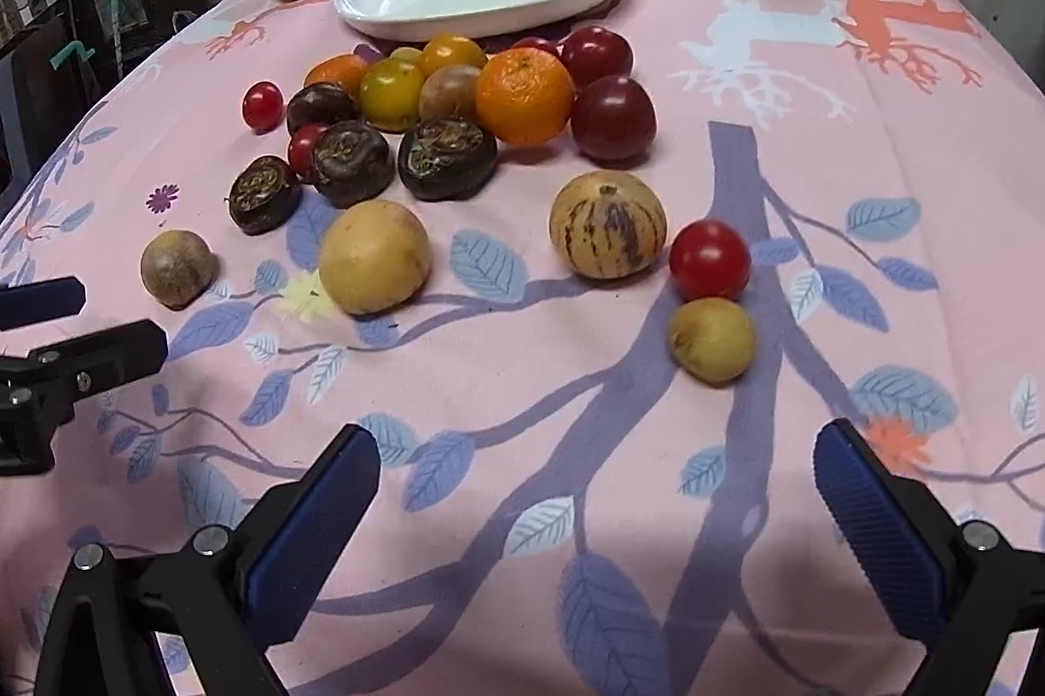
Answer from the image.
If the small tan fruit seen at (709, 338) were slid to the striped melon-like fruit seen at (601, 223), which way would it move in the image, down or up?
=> up
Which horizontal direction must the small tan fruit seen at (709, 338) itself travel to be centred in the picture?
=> left
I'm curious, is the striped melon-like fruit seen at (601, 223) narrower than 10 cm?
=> Yep
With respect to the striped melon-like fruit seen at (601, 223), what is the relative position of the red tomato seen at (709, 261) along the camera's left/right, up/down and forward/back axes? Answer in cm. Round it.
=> 4 to the right, then 1 down, then 0 forward
